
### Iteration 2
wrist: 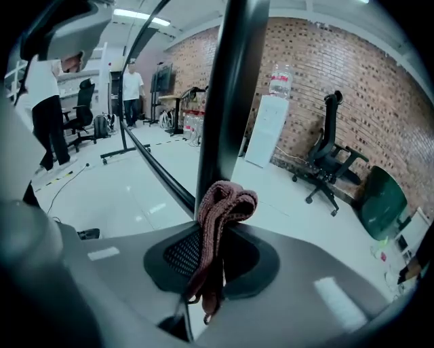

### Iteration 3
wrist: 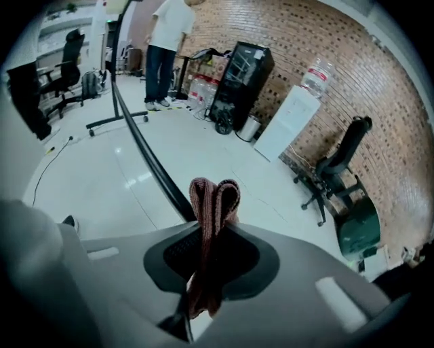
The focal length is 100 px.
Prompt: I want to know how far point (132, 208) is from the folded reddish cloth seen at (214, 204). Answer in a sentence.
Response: The distance separating point (132, 208) and the folded reddish cloth seen at (214, 204) is roughly 17.5 inches.

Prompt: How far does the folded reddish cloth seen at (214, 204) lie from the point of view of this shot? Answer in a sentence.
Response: The folded reddish cloth seen at (214, 204) is at a depth of 3.8 inches.

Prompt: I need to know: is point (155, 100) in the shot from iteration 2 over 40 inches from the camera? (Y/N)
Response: Y

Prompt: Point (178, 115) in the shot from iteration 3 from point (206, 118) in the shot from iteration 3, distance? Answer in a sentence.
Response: In the real scene, point (178, 115) in the shot from iteration 3 and point (206, 118) in the shot from iteration 3 are separated by 12.4 inches, point to point.

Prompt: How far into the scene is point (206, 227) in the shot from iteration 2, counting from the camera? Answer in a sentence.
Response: In camera coordinates, point (206, 227) in the shot from iteration 2 has a depth of 3.5 inches.

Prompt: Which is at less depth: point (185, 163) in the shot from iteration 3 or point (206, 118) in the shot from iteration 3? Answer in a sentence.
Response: Between point (185, 163) in the shot from iteration 3 and point (206, 118) in the shot from iteration 3, the one that comes first in depth is point (185, 163) in the shot from iteration 3.

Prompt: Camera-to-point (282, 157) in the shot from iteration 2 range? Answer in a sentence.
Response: The camera sees point (282, 157) in the shot from iteration 2 at a depth of 44.8 inches.

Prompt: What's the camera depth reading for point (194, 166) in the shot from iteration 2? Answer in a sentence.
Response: Point (194, 166) in the shot from iteration 2 lies at roughly 36.0 inches from the camera.

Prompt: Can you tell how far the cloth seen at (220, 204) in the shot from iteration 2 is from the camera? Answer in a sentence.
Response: In camera coordinates, the cloth seen at (220, 204) in the shot from iteration 2 has a depth of 3.8 inches.

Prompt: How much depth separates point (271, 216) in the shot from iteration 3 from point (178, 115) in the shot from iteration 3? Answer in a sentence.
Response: The range offset of point (178, 115) in the shot from iteration 3 beyond point (271, 216) in the shot from iteration 3 is 17.9 inches.

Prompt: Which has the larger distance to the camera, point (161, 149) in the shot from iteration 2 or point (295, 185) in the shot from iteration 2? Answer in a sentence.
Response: Of the two, point (161, 149) in the shot from iteration 2 and point (295, 185) in the shot from iteration 2, the farther is point (161, 149) in the shot from iteration 2.

